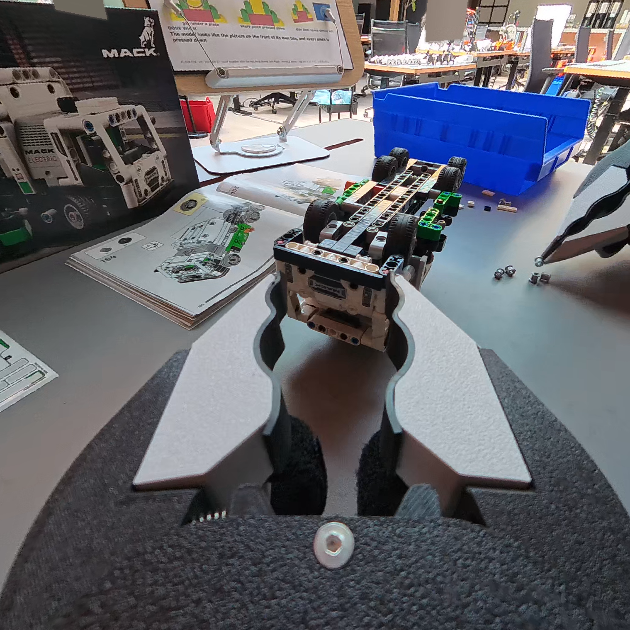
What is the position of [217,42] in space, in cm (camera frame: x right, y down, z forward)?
(-12.4, -35.3, 44.4)

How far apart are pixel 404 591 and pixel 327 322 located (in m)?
0.165

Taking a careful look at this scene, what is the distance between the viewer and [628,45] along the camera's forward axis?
326.4 centimetres

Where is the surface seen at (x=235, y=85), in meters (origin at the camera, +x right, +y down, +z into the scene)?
(-0.104, -0.307, 0.457)

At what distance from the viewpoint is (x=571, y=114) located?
514mm

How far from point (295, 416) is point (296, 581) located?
0.161m

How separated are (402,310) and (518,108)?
0.674 metres

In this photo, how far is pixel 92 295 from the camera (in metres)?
0.304

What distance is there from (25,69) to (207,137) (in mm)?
3888

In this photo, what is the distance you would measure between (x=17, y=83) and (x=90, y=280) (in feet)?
0.539

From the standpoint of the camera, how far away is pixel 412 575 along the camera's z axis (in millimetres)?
46

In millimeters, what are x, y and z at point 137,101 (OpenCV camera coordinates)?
(-180, -220, 360)

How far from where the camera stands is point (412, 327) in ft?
0.331

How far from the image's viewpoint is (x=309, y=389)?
0.220 meters

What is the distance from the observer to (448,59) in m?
3.239

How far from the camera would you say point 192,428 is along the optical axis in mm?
74

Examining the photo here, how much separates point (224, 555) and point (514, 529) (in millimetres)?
46

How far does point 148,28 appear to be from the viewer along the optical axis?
13.45 inches
